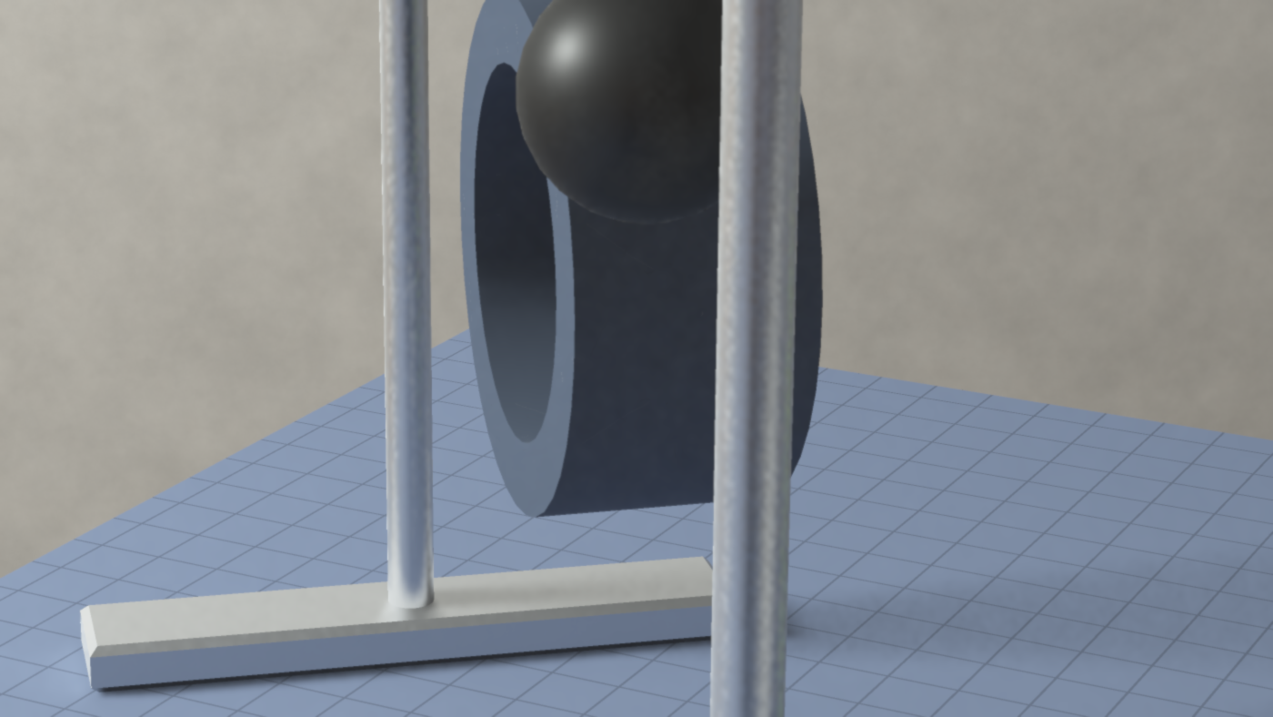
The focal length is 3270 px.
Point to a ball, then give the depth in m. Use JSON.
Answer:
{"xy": [626, 105], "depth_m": 0.514}

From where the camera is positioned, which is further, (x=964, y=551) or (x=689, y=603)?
(x=964, y=551)

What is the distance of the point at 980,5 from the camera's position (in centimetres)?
292.8

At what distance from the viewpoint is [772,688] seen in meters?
0.49

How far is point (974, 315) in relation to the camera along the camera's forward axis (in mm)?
3019

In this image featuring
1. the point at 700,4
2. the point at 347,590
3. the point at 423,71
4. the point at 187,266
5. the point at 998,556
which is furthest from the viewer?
the point at 187,266

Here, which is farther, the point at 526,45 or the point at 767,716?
the point at 526,45

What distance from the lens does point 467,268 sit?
700mm

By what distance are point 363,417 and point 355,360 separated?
1988 mm

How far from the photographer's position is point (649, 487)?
2.088 feet

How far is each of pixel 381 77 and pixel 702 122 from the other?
262 mm

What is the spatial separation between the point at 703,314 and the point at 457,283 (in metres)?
2.34

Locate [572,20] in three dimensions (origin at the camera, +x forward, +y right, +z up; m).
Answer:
(0.520, -0.010, 0.054)

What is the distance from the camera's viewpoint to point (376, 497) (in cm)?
91.3

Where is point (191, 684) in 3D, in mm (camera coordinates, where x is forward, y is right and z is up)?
(789, -107, -79)

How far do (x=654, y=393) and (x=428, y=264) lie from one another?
177 mm

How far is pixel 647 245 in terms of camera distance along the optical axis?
60.6 cm

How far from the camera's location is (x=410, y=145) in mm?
769
